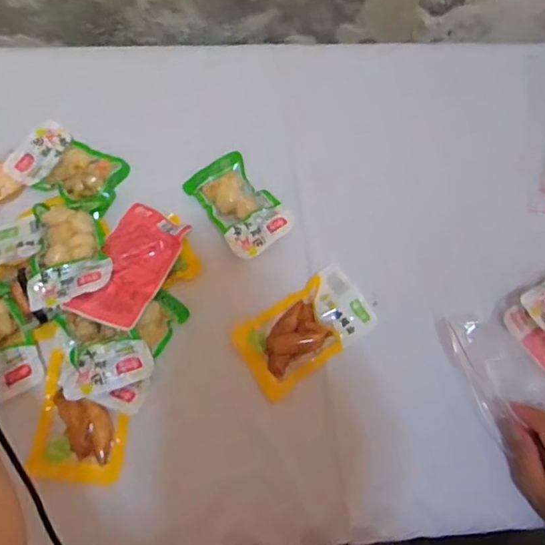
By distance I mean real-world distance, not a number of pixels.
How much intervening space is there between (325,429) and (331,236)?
20.1 centimetres

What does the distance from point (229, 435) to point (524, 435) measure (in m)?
0.27

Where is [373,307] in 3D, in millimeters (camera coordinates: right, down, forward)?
(108, 36, 548)

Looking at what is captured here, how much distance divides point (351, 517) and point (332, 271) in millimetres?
235

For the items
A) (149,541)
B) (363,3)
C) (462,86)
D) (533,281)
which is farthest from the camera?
(363,3)

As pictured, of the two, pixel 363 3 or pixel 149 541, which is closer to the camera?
pixel 149 541

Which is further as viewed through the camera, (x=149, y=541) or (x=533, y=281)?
(x=533, y=281)

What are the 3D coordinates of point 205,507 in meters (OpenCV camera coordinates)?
(-0.059, 0.210, 0.488)

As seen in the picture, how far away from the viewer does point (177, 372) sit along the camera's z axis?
1.675 ft

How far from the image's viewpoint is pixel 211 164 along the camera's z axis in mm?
595

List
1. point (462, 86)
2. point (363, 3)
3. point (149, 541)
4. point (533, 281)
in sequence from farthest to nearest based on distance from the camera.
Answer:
point (363, 3), point (462, 86), point (533, 281), point (149, 541)

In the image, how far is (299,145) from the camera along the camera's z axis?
597 millimetres

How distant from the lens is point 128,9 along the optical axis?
79.5cm

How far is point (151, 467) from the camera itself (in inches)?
19.41

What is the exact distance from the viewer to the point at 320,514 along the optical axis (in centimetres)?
48.6

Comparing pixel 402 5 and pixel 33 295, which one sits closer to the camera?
pixel 33 295

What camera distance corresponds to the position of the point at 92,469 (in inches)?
19.19

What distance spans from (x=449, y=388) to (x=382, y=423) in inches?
3.08

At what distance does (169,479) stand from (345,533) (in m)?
0.17

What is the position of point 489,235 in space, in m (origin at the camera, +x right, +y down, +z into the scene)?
(0.245, -0.042, 0.566)

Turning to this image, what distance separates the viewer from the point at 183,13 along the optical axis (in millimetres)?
816

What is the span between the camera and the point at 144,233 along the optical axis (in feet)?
1.77

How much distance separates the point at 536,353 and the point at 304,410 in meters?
0.25
